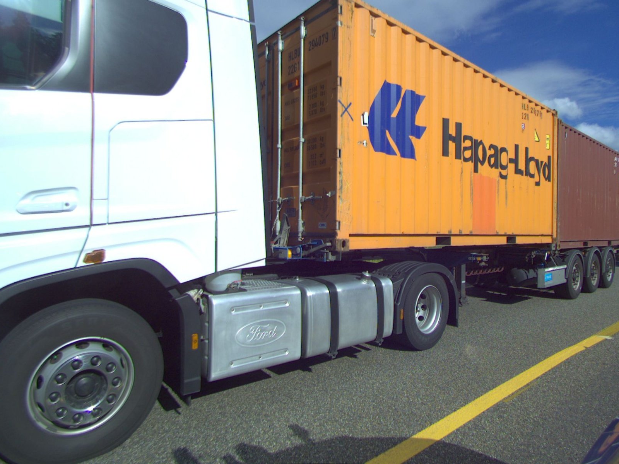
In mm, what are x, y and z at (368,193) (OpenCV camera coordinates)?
(630, -394, 4099)

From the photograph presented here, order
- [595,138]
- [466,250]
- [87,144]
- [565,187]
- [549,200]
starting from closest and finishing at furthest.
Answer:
[87,144] < [466,250] < [549,200] < [565,187] < [595,138]

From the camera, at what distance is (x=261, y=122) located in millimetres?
3188

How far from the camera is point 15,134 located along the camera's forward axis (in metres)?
2.23

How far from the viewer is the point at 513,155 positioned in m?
6.29

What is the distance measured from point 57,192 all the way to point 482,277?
8.28 metres

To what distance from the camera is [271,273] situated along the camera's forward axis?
4263 mm

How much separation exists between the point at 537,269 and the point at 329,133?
621 cm

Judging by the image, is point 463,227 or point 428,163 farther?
point 463,227

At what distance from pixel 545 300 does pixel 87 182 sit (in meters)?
8.59

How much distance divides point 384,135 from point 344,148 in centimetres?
65

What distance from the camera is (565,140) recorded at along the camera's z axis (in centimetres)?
779

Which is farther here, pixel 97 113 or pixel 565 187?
pixel 565 187

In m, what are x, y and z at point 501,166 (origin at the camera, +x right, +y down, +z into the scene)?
(3.07, -1.01, 6.02)

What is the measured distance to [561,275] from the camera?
771 centimetres

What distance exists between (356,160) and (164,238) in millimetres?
2113

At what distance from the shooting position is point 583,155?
845cm

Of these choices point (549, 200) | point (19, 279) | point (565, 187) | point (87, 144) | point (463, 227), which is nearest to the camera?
point (19, 279)

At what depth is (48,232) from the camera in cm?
237

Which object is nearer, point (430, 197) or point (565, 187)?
point (430, 197)

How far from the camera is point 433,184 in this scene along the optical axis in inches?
194

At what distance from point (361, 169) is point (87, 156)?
2.56 m

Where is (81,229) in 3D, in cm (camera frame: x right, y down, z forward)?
(-144, -2, 247)
